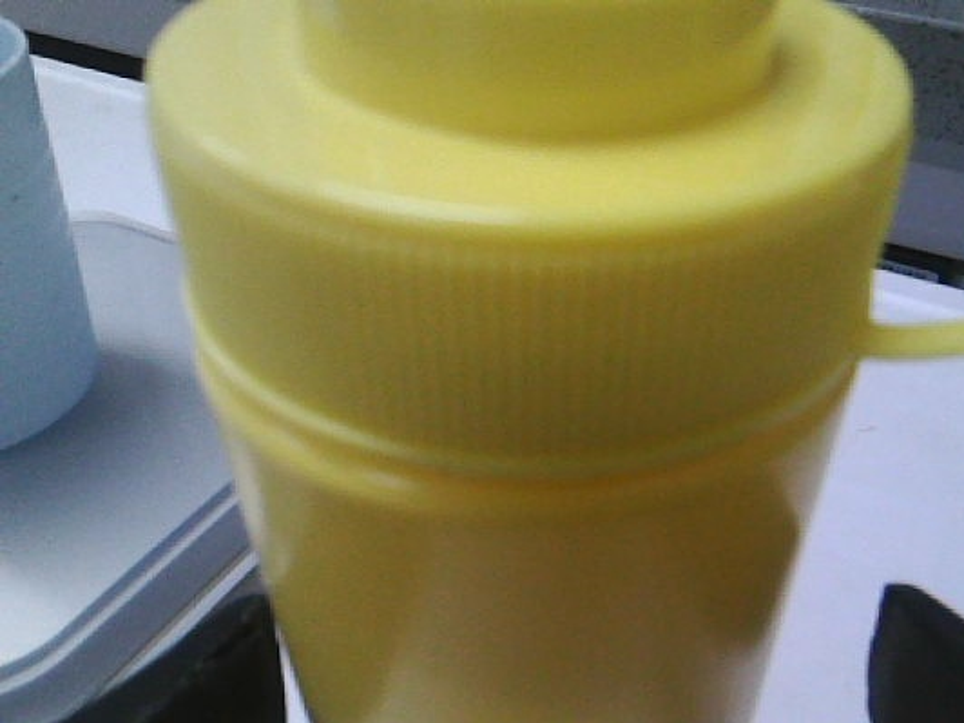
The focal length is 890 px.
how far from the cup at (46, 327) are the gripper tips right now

0.159 m

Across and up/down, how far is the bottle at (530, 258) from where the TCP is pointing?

left by 0.006 m, up by 0.060 m

